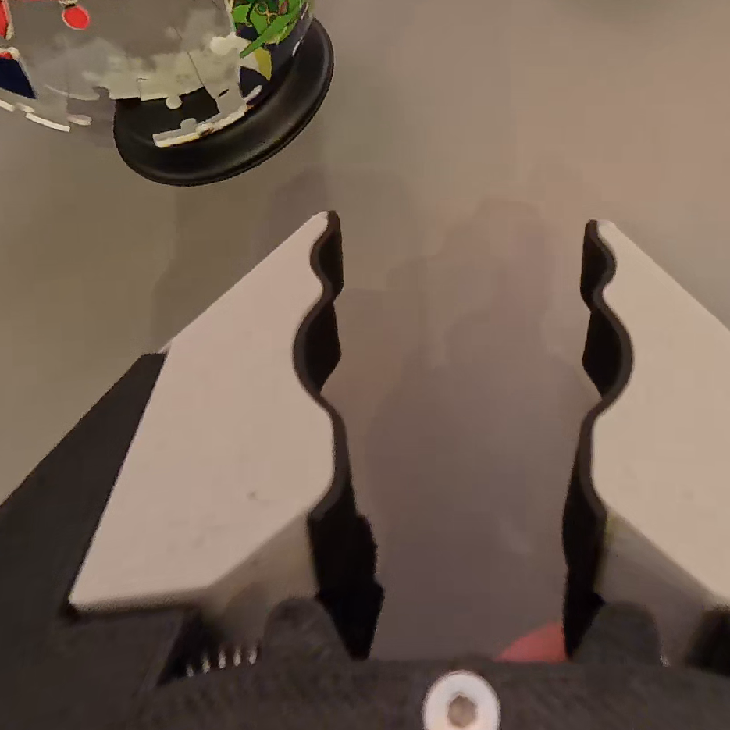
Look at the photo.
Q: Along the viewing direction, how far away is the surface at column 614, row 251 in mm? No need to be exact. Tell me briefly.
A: 110 mm or so.
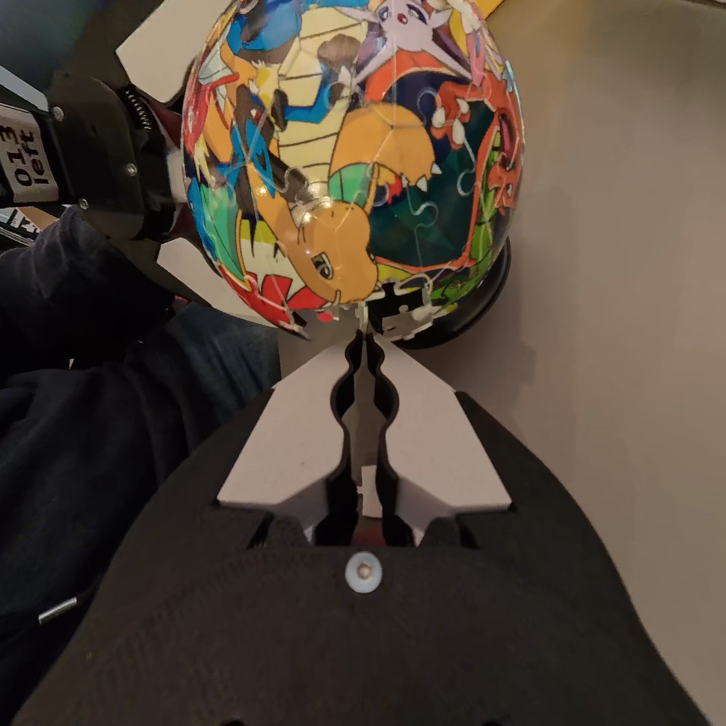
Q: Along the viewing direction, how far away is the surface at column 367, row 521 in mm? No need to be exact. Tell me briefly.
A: 160 mm or so.
